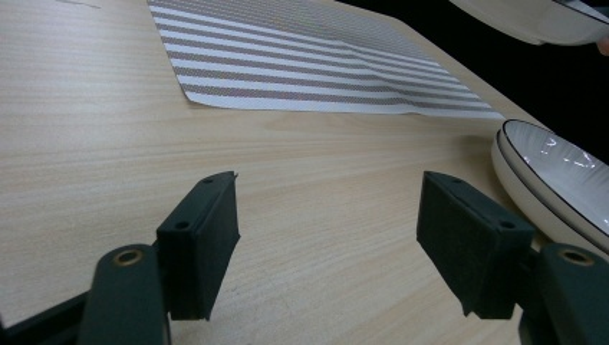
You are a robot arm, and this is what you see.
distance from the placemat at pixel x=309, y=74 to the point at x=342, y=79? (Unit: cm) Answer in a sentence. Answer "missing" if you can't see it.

It comes to 4.0 centimeters.

